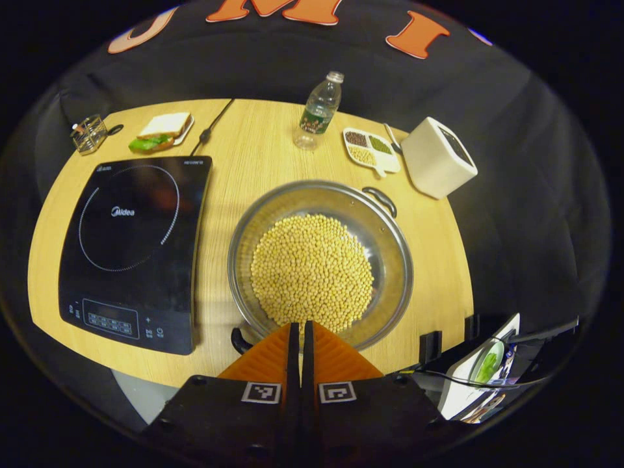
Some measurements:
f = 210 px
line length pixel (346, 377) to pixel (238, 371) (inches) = 2.0
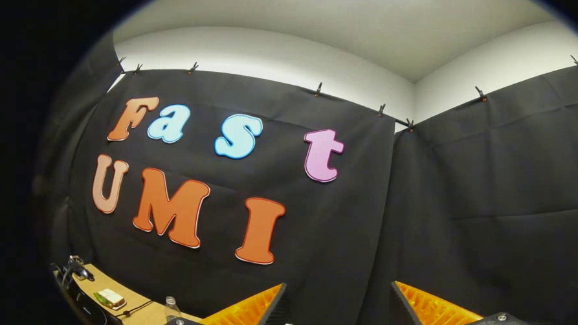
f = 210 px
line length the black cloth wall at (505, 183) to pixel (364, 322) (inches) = 34.3
